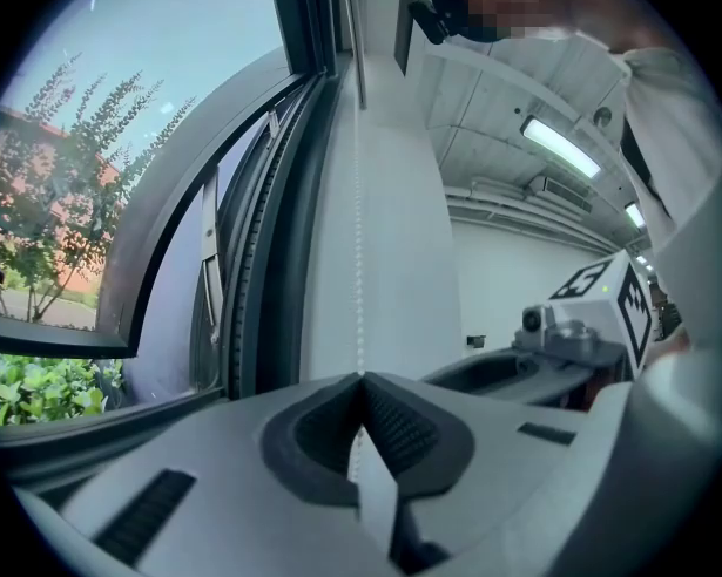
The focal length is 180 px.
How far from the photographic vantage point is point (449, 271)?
0.251m

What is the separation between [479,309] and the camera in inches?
71.79

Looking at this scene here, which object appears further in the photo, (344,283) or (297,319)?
(344,283)

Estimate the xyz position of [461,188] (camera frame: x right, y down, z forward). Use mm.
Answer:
(1054, -1047, 1555)

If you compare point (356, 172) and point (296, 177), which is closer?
point (296, 177)

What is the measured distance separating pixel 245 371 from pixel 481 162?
94.49 inches

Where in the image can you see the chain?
(359, 223)

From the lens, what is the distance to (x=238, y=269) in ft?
0.557

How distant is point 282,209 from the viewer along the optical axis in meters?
0.231

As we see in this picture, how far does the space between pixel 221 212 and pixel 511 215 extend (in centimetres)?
264.3

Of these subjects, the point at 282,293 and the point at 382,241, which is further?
the point at 382,241

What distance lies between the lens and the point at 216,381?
143 mm

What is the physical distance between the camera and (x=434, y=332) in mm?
232

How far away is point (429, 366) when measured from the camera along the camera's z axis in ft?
0.729

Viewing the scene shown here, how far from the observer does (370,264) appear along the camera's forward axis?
25.5 cm

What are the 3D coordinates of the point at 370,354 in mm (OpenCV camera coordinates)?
(13, 89, 228)

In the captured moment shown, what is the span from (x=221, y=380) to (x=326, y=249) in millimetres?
217

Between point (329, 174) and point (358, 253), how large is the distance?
0.176 metres
